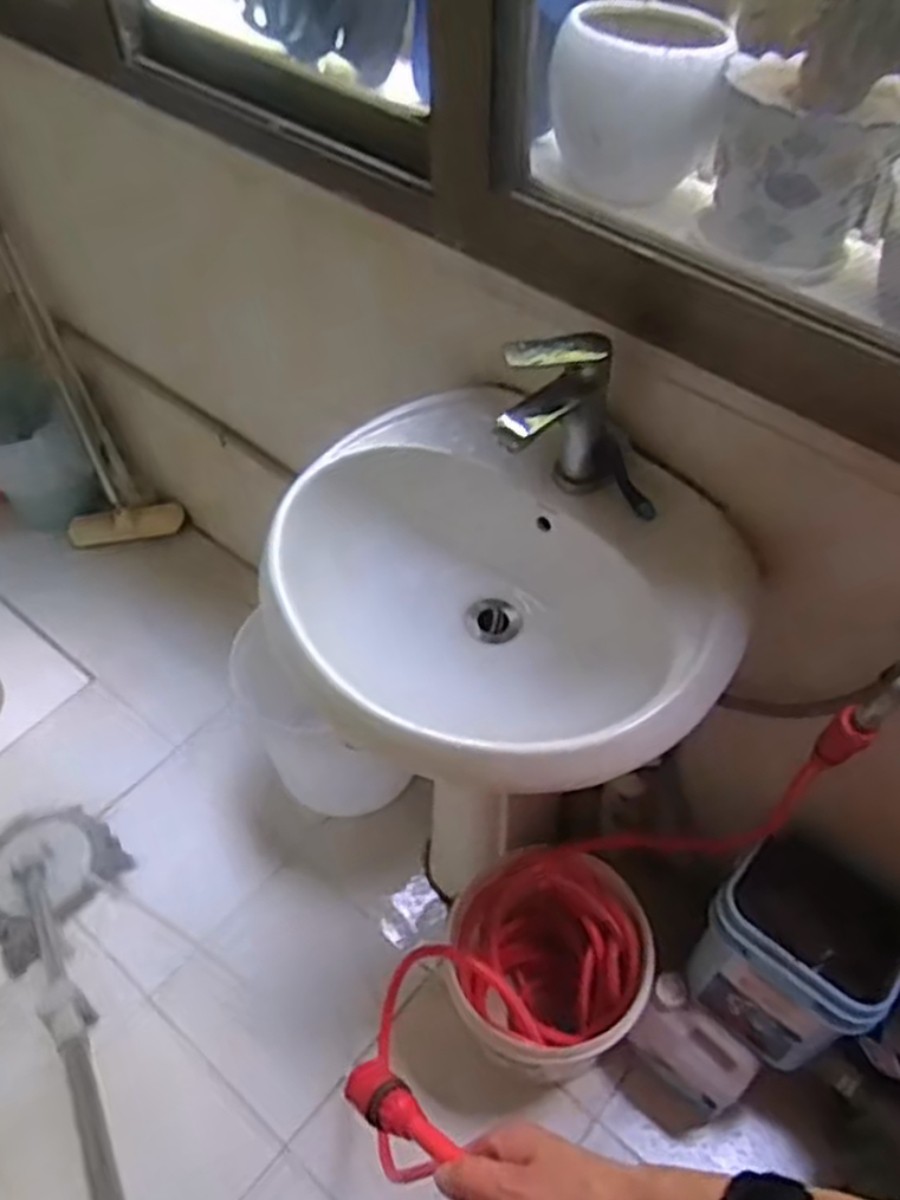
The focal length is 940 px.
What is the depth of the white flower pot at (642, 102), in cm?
87.0
